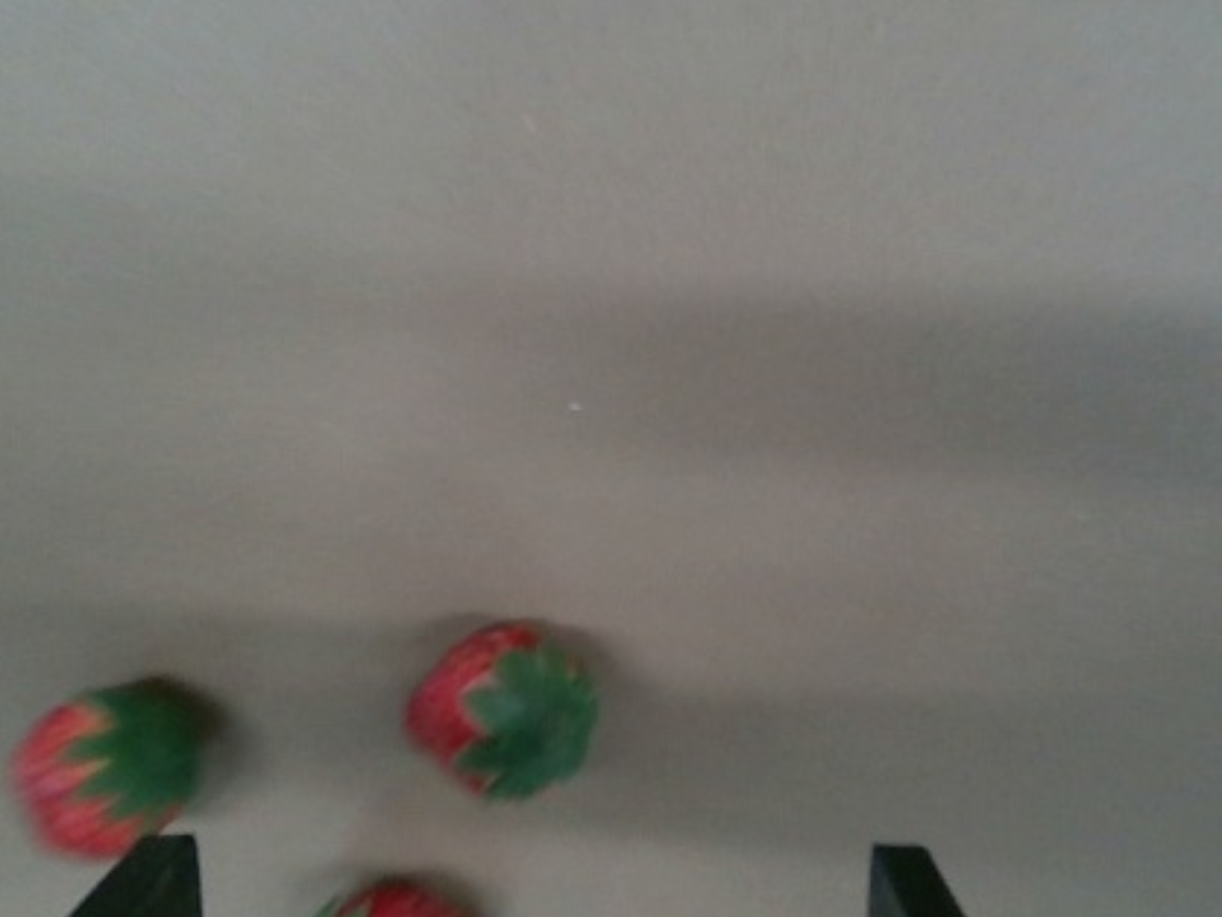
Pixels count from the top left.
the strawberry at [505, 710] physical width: 32 millimeters
